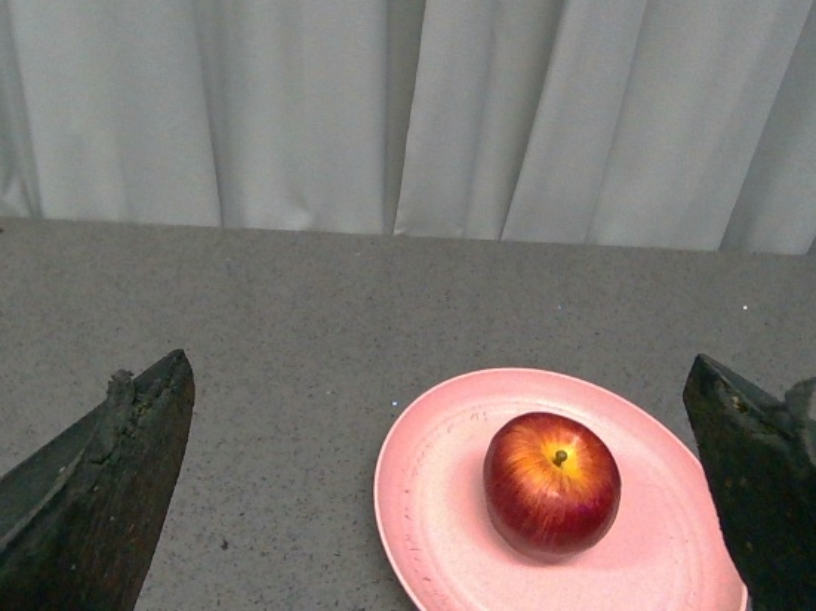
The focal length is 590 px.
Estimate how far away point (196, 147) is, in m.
0.641
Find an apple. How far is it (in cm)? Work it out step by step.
Pixel: (551, 483)
Edges: (487, 501), (618, 468)
Apparent size = √((618 - 487)² + (501 - 468)²) = 135 px
Physical size ≈ 7.9 cm
Depth = focal length · physical size / apparent size = 590 · 7.9 / 135 = 34.5 cm
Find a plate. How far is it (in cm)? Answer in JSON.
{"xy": [425, 491], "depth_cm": 39.9}
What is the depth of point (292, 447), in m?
0.434
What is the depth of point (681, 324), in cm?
59.1
